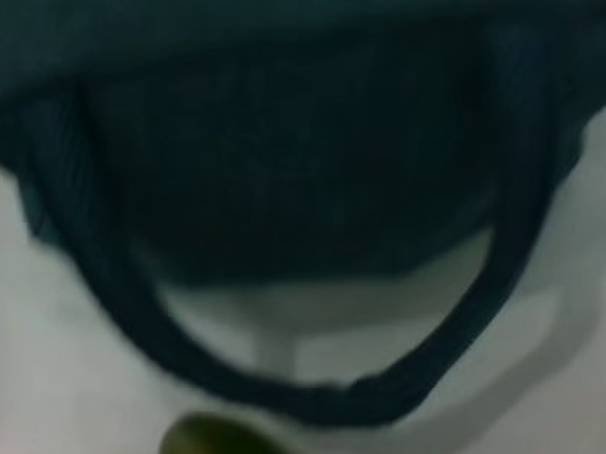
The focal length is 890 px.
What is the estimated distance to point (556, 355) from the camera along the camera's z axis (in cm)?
31.9

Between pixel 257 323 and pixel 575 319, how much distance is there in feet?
0.379

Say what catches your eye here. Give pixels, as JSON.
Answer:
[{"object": "bag", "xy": [288, 90]}]

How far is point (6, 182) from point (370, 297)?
172 millimetres

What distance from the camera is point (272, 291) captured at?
336 millimetres

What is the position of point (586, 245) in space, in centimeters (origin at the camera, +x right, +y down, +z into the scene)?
(10.5, 0.7, 33.3)

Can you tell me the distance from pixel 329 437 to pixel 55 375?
10.4 cm

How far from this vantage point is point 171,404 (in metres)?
0.320

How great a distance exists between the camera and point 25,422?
31.8 cm

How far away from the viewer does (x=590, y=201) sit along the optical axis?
0.337 metres

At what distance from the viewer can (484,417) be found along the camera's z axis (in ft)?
1.016

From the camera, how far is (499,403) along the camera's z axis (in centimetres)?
31.2

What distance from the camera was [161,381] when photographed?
0.326 m

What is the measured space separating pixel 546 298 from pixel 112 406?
16.2 centimetres

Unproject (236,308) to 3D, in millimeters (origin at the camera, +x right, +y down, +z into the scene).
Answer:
(-25, 31, 335)
